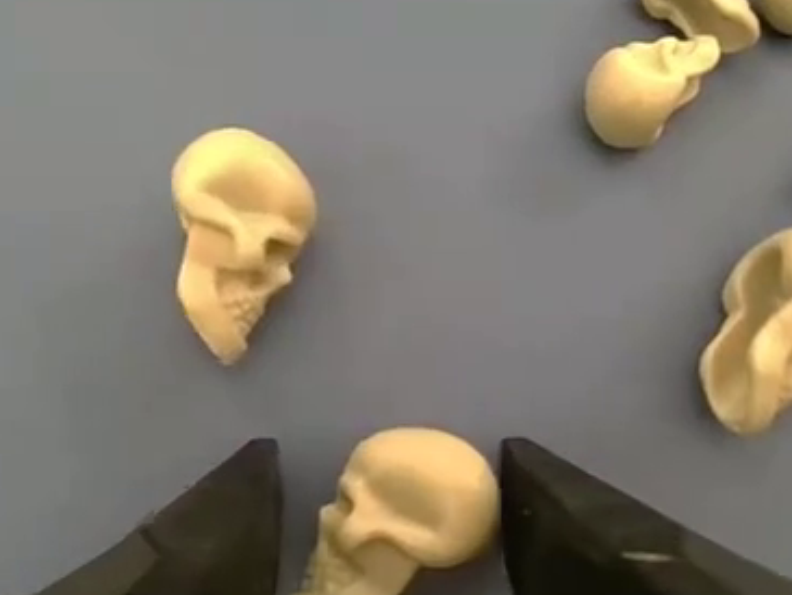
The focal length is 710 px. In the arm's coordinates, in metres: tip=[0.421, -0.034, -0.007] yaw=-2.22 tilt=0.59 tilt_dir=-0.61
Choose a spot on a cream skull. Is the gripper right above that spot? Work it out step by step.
Cream skull: at (393, 520)
Spot straight below the gripper: (391, 475)
Error right in the picture: about -0.001 m
Error up in the picture: about -0.007 m
Picture right, in the arm's axes = (cos(yaw), sin(yaw)) = (cos(-2.22), sin(-2.22)) = (-0.605, -0.797)
Picture up, in the arm's axes = (-sin(yaw), cos(yaw)) = (0.797, -0.605)
Move = error right * picture right + error up * picture up = -0.001 * (-0.605, -0.797) + (-0.007) * (0.797, -0.605) = (-0.005, 0.005) m
New position = tip + move = (0.421, -0.034) + (-0.005, 0.005) = (0.416, -0.029) m
Distance to move = sqrt((-0.005)^2 + 0.005^2) = 0.007 m
Lined up (within 0.02 m)? 0.007 < 0.02, so yes
